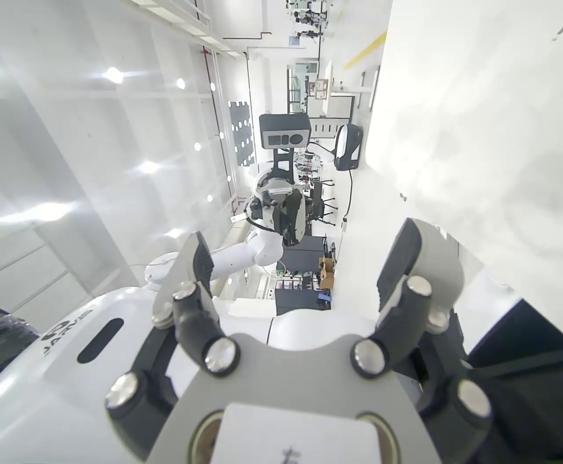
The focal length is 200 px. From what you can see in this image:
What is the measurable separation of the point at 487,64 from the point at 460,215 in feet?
0.571

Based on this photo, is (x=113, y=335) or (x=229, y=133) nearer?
(x=113, y=335)

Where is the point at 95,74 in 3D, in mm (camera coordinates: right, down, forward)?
(-3871, -2729, 3734)

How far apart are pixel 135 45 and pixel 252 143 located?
376.1 centimetres

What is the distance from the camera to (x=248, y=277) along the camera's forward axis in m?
6.648

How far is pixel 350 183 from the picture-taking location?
3410 millimetres

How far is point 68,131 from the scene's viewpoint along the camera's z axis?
11.219 ft

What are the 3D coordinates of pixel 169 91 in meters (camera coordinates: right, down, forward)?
(-3.465, -3.371, 5.260)

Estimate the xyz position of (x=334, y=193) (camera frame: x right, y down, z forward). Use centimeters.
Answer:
(86.6, -56.4, 467.3)

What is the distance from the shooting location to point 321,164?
5434mm

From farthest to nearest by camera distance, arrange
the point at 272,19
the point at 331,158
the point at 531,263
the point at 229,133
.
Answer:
the point at 229,133
the point at 272,19
the point at 331,158
the point at 531,263

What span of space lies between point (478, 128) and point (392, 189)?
181.6cm

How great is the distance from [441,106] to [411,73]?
152 millimetres

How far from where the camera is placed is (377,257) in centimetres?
219.9

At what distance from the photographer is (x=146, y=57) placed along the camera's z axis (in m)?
4.629

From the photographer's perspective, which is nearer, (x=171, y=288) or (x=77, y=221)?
(x=171, y=288)

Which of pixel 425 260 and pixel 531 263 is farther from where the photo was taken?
pixel 531 263

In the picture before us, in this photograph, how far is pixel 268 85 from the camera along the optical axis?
6.764 m

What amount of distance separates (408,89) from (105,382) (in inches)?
27.95

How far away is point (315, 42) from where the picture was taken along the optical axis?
20.366 ft

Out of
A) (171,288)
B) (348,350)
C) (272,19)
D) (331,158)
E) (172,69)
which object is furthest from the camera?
(272,19)

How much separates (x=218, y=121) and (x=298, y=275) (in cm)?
626.0

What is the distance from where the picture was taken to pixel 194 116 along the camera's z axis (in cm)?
615.7
